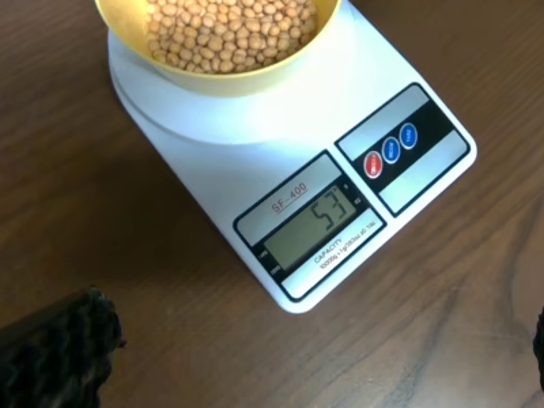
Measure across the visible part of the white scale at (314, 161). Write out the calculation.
Physical span ≈ 15.0 cm
Opposite edges: (189, 189), (376, 31)
Span in the image = √((376 - 189)² + (189 - 31)²) = 245 px
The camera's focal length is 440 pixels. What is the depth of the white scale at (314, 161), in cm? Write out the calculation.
Depth = focal length × physical span / span in the image = 440 × 15.0 / 245 = 26.9 cm
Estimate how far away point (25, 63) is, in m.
0.27
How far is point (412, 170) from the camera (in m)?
0.26
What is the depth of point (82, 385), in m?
0.09
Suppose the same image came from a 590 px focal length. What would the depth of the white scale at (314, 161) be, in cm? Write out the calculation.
Depth = focal length × physical span / span in the image = 590 × 15.0 / 245 = 36.1 cm
